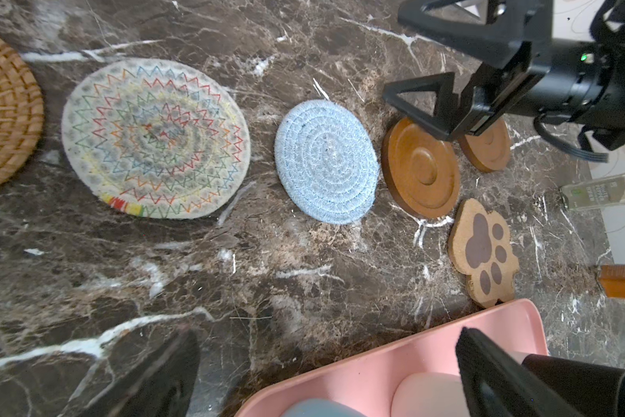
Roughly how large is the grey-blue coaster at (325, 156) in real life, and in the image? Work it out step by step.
Real size ≈ 10.7 cm
Opposite edges: (306, 101), (346, 223)
Apparent size = √((346 - 306)² + (223 - 101)²) = 128 px
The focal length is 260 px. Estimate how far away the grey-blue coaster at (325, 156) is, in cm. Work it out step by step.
Depth = focal length · real size / apparent size = 260 · 10.7 / 128 = 21.7 cm
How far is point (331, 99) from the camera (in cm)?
25.7
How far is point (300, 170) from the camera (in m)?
0.219
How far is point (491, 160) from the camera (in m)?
0.353
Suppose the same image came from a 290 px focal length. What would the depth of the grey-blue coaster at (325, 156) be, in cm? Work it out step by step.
Depth = focal length · real size / apparent size = 290 · 10.7 / 128 = 24.2 cm
